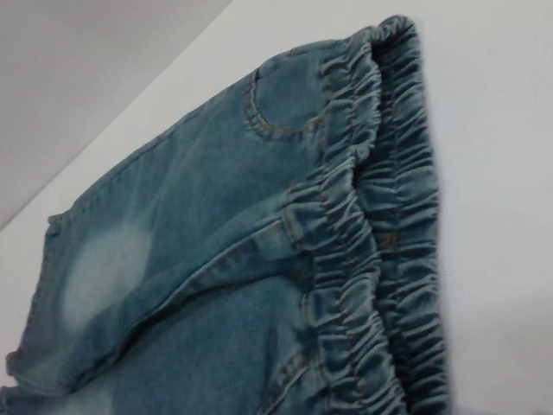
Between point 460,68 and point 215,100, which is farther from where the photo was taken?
point 215,100

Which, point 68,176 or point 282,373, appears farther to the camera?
point 68,176

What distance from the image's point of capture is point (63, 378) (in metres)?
0.42

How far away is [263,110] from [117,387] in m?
0.22

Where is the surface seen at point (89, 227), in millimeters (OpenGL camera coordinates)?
(-195, -21, -532)

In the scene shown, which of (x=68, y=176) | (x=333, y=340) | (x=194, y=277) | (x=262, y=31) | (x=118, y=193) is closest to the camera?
(x=333, y=340)

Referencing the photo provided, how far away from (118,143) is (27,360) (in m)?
0.24

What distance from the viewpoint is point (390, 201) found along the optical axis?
25.3 cm

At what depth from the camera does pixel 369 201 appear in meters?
0.26

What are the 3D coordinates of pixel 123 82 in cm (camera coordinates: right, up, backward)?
(-16.9, 13.3, -56.2)

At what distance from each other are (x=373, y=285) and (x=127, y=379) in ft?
0.72

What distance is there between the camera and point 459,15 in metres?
0.27

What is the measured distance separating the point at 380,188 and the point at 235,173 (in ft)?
0.41

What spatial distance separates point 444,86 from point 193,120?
23.4cm

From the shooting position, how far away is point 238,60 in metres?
0.43

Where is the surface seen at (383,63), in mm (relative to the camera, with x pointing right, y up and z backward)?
(56, 79, -289)

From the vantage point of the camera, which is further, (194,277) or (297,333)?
(194,277)

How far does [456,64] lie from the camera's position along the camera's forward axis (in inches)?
10.20

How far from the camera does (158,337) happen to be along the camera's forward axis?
35.6 centimetres

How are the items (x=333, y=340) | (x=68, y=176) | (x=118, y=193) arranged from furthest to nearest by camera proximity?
(x=68, y=176), (x=118, y=193), (x=333, y=340)

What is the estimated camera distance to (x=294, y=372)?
25.3 cm

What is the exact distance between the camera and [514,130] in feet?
0.73

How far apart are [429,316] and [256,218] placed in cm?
10.9
